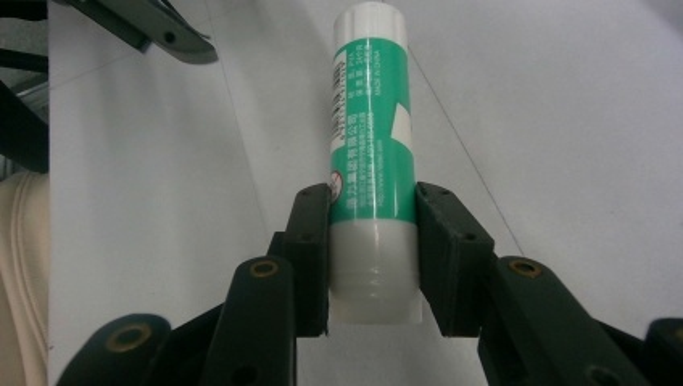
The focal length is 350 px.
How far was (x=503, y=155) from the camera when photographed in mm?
143

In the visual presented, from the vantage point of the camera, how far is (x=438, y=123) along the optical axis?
0.501 ft

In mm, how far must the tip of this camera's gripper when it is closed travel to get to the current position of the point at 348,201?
34

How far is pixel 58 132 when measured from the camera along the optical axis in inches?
7.57

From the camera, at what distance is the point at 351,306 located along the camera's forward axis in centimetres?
7.4

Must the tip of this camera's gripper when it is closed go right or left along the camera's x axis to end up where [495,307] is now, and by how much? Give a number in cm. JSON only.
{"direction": "right", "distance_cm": 2.0}

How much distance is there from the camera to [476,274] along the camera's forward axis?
2.66 inches

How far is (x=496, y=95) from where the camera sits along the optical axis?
0.152 meters

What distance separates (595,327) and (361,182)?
4.9 centimetres

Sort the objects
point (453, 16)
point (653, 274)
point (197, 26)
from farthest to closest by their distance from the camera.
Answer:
point (197, 26) > point (453, 16) > point (653, 274)

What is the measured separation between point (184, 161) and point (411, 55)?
122 millimetres

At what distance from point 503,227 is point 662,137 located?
0.232 feet

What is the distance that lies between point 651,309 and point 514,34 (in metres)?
0.123

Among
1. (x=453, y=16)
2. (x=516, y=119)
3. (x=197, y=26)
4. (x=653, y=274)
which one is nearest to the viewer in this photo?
(x=653, y=274)

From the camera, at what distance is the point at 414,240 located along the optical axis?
3.15 inches

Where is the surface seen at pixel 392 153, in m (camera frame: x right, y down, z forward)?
(0.012, -0.009, 0.082)

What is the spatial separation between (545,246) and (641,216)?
36 mm

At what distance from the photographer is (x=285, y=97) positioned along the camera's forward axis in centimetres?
17.2

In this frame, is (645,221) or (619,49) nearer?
(645,221)

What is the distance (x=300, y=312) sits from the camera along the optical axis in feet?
0.231

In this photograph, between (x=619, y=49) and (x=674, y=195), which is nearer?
(x=674, y=195)

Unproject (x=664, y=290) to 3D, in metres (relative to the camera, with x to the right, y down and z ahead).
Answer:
(0.110, 0.033, 0.118)

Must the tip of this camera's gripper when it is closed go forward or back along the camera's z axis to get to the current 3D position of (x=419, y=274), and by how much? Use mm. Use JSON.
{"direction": "back", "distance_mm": 33}

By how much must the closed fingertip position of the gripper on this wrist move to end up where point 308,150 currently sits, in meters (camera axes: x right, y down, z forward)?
(-0.024, -0.026, 0.048)

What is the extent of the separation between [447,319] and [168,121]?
16.9 centimetres

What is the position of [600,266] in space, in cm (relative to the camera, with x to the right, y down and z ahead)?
(9.2, 2.6, 12.3)

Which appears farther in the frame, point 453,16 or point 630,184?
point 453,16
